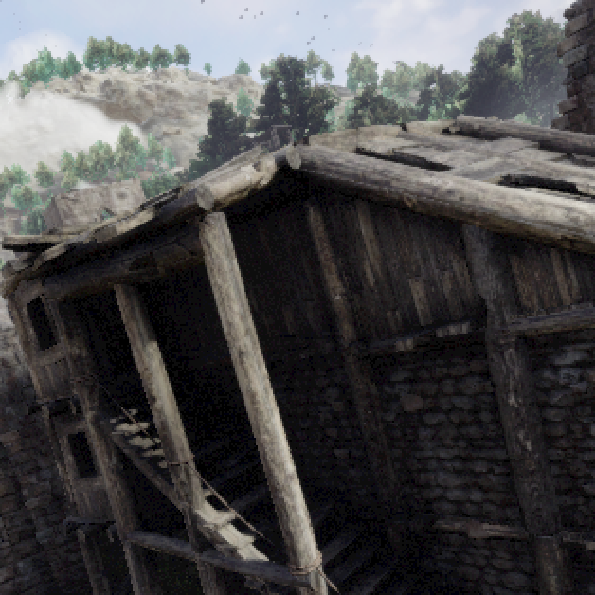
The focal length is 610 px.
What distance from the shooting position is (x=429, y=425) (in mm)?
9167

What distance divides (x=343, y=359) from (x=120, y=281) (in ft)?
12.3

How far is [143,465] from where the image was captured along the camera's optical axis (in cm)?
1040

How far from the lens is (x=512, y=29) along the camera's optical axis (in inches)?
2590

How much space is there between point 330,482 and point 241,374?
11.7ft

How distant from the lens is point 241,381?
324 inches

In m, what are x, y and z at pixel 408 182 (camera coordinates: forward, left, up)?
(8.59, -1.42, 1.43)

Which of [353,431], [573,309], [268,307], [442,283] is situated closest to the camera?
[573,309]

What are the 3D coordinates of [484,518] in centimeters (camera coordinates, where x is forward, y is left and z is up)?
(876, -272, -326)

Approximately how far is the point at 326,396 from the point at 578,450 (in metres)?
3.93

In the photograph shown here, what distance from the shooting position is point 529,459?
8057 mm

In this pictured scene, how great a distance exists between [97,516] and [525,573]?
27.8 feet

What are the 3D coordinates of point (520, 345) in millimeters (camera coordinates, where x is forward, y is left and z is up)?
(8049, -2803, -675)

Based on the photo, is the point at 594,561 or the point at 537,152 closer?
the point at 594,561

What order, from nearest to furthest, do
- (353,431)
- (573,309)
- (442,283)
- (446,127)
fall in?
(573,309), (442,283), (353,431), (446,127)

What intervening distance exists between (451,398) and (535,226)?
2618 millimetres

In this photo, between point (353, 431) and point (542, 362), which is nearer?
point (542, 362)

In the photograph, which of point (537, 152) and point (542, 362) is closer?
point (542, 362)

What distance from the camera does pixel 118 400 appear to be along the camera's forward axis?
11.2 meters

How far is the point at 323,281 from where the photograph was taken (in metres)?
9.80

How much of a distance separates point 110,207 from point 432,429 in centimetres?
3650

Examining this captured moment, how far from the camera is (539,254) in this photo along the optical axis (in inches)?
309

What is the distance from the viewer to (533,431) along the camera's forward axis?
26.3 feet
